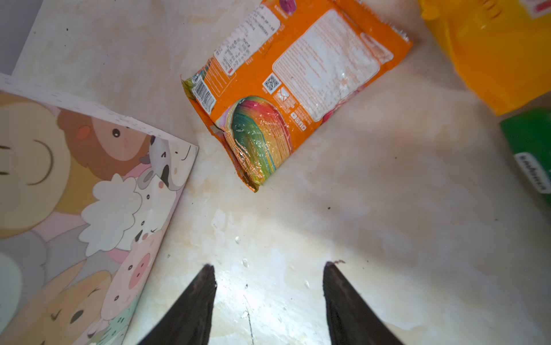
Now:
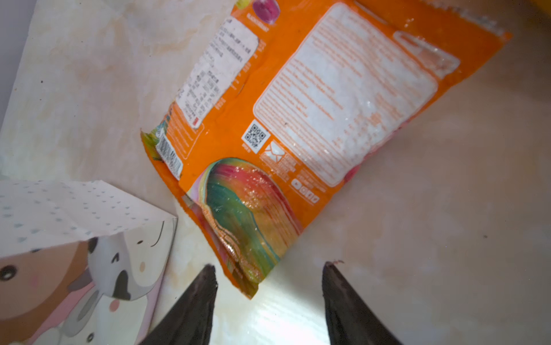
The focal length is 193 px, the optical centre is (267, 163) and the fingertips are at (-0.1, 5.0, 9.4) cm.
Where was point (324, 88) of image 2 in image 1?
[317, 58]
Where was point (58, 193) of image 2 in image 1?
[111, 112]
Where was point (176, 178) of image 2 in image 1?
[207, 112]
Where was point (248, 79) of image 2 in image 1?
[270, 47]
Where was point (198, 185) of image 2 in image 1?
[226, 114]
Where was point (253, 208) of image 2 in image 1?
[264, 131]
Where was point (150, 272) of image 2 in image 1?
[179, 178]
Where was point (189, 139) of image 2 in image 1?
[224, 82]
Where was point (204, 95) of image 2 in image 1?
[238, 54]
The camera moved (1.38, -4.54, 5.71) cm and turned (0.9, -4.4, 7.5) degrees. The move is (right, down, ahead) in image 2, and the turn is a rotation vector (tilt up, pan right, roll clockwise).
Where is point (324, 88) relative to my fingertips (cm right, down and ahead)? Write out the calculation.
Same point in image 1: (317, 58)
Lens distortion: small, but non-square pixels can throw off triangulation
Depth by eye ≈ 8.8 cm
Right of the camera ≈ 2.6 cm
Down from the camera ≈ -3.2 cm
From the fingertips = (right, down, depth) − fingertips = (2.6, -3.2, 8.8) − (-0.1, 5.0, 9.4) = (2.7, -8.2, -0.6) cm
Between the fingers? no
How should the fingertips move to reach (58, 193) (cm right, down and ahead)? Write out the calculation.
Same point in image 1: (111, 112)
Lens distortion: small
With the camera's turn undone = (111, 112) rotated by (-0.9, 4.4, -7.5) degrees = (130, 137)
Disparity in x = 130 − 58 = 72 px
Pixels from centre = 130 − 267 = -137 px
Depth = (focal length × move right − pixels from centre × move ahead) ÷ disparity = (193 × 1.38 − (-137) × 5.71) ÷ 72 = (266.34 − (-782.27)) ÷ 72 = 1048.61 ÷ 72 = 14.6 cm
Right of the camera ≈ -15.8 cm
Down from the camera ≈ 2.1 cm
From the fingertips = (right, down, depth) − fingertips = (-15.8, 2.1, 14.6) − (-0.1, 5.0, 9.4) = (-15.7, -2.9, 5.2) cm
Between the fingers? no
